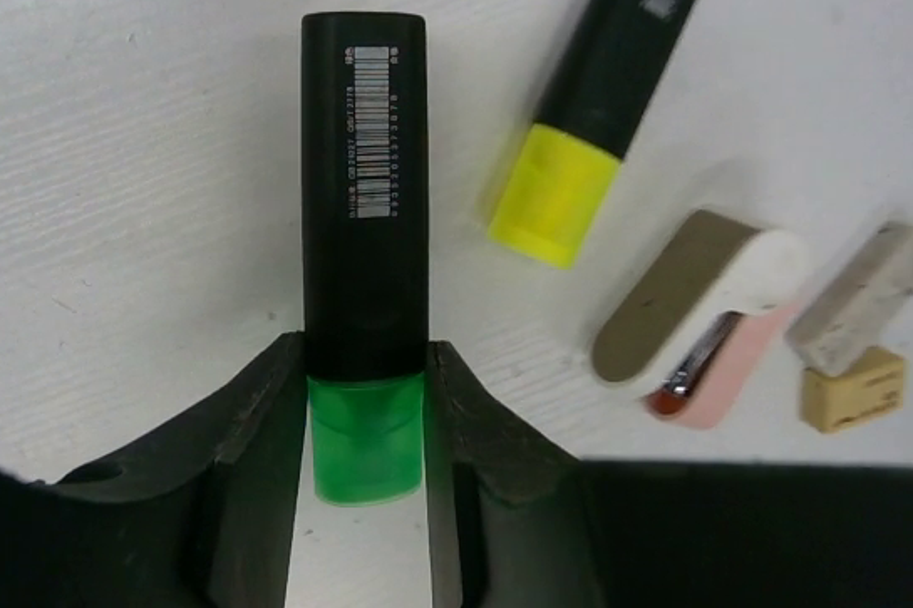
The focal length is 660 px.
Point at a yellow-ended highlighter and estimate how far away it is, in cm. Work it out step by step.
Position in the image: (607, 74)
Endpoints: (572, 38), (659, 78)
Size in pixels = √((659 - 572)² + (78 - 38)²) = 96 px
Physical size ≈ 2.4 cm
Distance from the camera = focal length × physical size / size in pixels = 660 × 2.4 / 96 = 16.5 cm
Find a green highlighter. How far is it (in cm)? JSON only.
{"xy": [362, 57], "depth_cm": 12.2}
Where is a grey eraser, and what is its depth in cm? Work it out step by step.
Position in the image: (850, 315)
Endpoints: (840, 274), (889, 319)
Size in pixels = √((889 - 840)² + (319 - 274)²) = 67 px
Physical size ≈ 2.2 cm
Distance from the camera = focal length × physical size / size in pixels = 660 × 2.2 / 67 = 21.7 cm
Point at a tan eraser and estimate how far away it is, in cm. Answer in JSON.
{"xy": [841, 401], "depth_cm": 22.5}
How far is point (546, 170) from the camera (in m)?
0.17
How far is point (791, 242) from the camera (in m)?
0.18
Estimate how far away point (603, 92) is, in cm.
16.0
